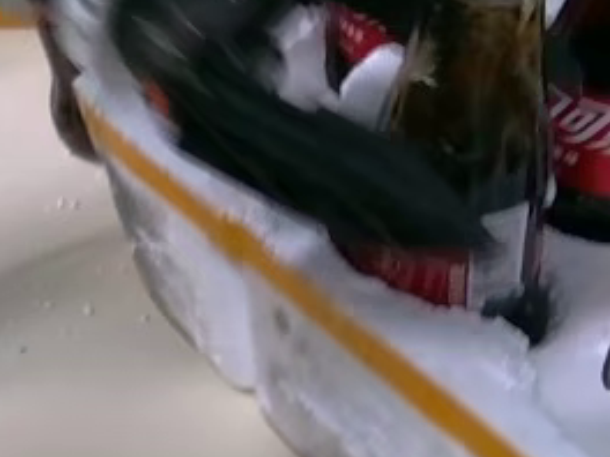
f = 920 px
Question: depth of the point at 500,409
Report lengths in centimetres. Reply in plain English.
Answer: The distance from the camera to the point at 500,409 is 21.8 cm.

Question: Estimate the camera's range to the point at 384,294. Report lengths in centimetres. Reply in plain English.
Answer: From the lens, the point at 384,294 is about 24.5 cm away.

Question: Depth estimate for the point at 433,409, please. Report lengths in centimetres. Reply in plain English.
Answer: Seen from the camera, the point at 433,409 lies at a depth of 22.9 cm.

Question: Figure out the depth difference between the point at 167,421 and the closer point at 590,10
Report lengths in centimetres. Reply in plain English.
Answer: Relative to the point at 590,10, the point at 167,421 is further back by 4.8 cm.

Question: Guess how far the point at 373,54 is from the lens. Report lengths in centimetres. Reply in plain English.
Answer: The point at 373,54 appears at a camera distance of 33.0 cm.

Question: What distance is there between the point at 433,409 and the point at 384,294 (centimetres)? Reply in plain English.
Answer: From the point at 433,409 to the point at 384,294 it is 3.4 cm.

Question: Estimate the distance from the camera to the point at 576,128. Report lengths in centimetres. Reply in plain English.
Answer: The point at 576,128 lies at roughly 29.0 cm from the camera.

